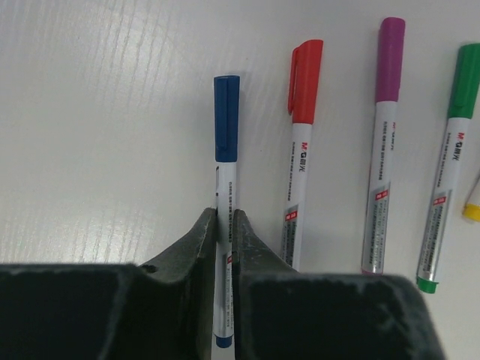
If the gripper moves 6.5 centimeters in the direction it points, is it still short of the blue cap at 226,85, or not?
Answer: no
Is the blue cap at 226,85 within 2.2 centimeters of the gripper's line of approach?
Answer: no
From the fingertips, how far forward (along the gripper axis) is the green pen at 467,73? Reply in plain English.
Answer: To be level with the green pen, the gripper must still advance 6.4 centimeters.
How far left or right should I steer the arm to line up with the green pen? Reply in plain English.
Answer: Centering the tool tip on the green pen calls for a sideways translation of 12.0 centimeters to the right.
